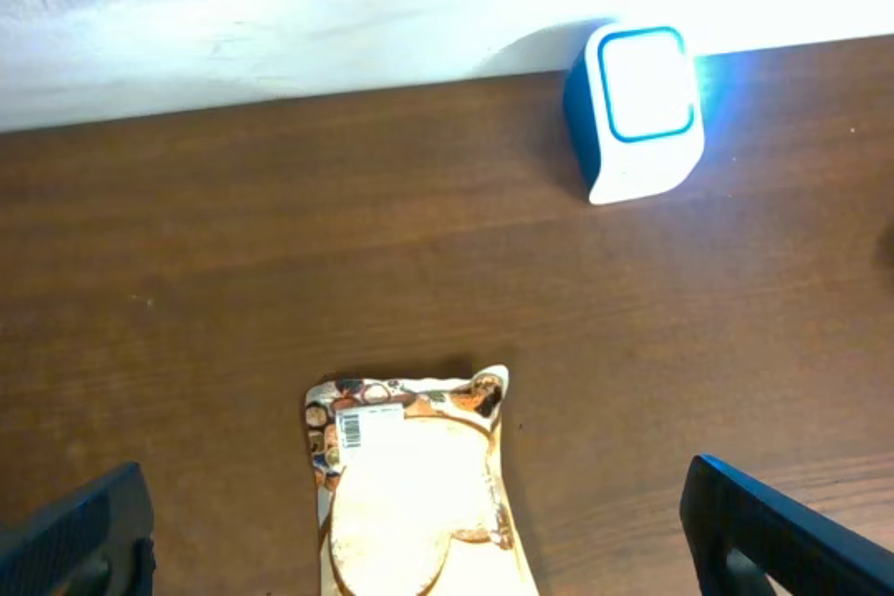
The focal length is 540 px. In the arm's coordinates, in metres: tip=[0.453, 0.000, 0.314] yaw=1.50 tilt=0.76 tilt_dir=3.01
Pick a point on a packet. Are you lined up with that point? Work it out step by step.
Packet: pixel (413, 510)
Spot straight below the gripper: (395, 471)
Gap right in the image ≈ 0.013 m
Gap up in the image ≈ -0.026 m
Image right, in the arm's axes = (cos(yaw), sin(yaw)) = (cos(1.50), sin(1.50)) = (0.071, 0.997)
Image up, in the arm's axes = (-sin(yaw), cos(yaw)) = (-0.997, 0.071)
Move = gap right * image right + gap up * image up = 0.013 * (0.071, 0.997) + (-0.026) * (-0.997, 0.071) = (0.027, 0.011) m
New position = tip + move = (0.453, 0.000) + (0.027, 0.011) = (0.480, 0.011) m
Length of the move = sqrt(0.027^2 + 0.011^2) = 0.029 m
Lined up (within 0.02 m)? 0.029 >= 0.02, so no
